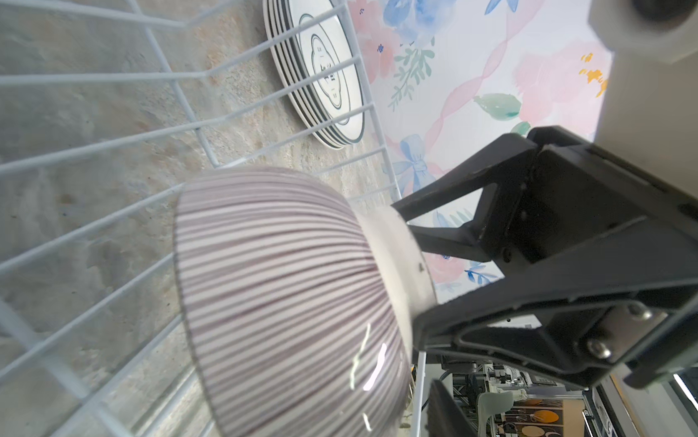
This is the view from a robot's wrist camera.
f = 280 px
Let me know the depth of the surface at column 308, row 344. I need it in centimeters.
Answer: 5.7cm
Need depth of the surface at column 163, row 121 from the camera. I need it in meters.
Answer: 0.179m
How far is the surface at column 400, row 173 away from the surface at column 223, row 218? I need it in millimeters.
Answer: 645mm
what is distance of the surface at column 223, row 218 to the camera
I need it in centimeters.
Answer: 6.5cm
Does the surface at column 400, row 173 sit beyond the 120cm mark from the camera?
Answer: no
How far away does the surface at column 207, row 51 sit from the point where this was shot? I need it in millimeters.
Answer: 225mm
